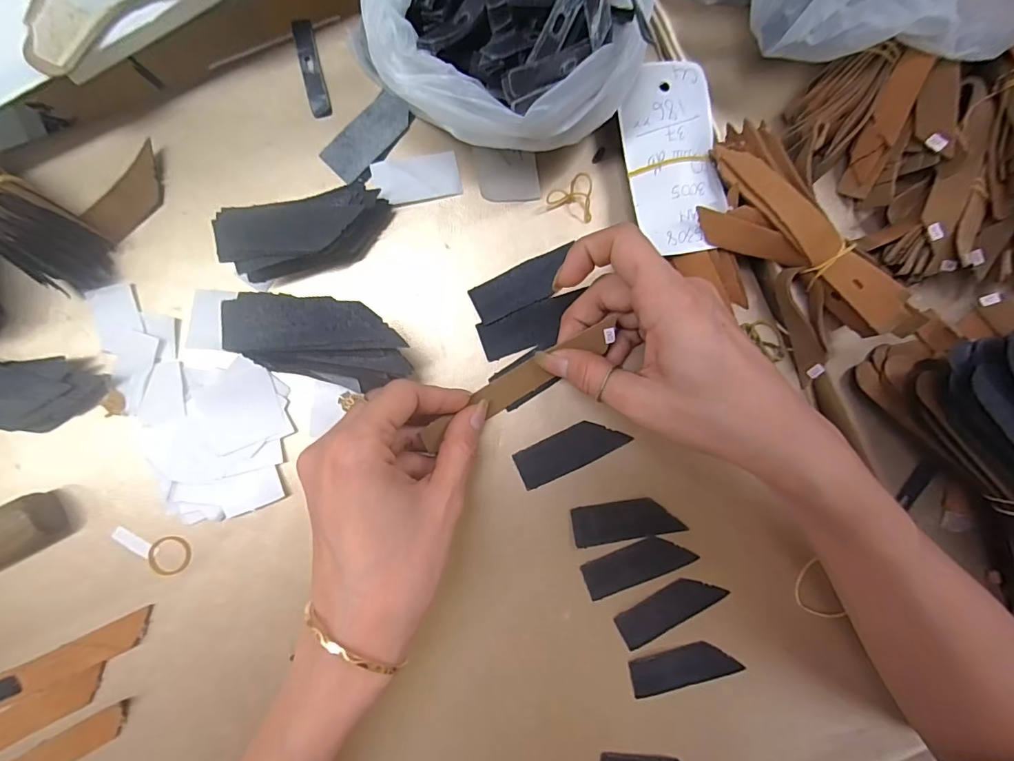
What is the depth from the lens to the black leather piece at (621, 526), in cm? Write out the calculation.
Edge pixels: (573, 538), (681, 520)
True span across the line of sight ≈ 6.2 cm
Apparent span = √((681 - 573)² + (538 - 520)²) = 109 px
Focal length ≈ 460 px
Distance from the camera = focal length × true span / apparent span = 460 × 6.2 / 109 = 26.2 cm
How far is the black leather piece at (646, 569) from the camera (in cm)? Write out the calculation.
Edge pixels: (589, 594), (696, 554)
True span across the line of sight ≈ 6.5 cm
Apparent span = √((696 - 589)² + (594 - 554)²) = 114 px
Distance from the camera = focal length × true span / apparent span = 460 × 6.5 / 114 = 26.2 cm
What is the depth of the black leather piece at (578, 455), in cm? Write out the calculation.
Edge pixels: (524, 485), (628, 435)
True span across the line of sight ≈ 6.6 cm
Apparent span = √((628 - 524)² + (485 - 435)²) = 115 px
Distance from the camera = focal length × true span / apparent span = 460 × 6.6 / 115 = 26.4 cm
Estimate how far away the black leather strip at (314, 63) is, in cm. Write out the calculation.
Edge pixels: (300, 20), (323, 118)
True span across the line of sight ≈ 5.5 cm
Apparent span = √((323 - 300)² + (118 - 20)²) = 101 px
Distance from the camera = focal length × true span / apparent span = 460 × 5.5 / 101 = 25.0 cm
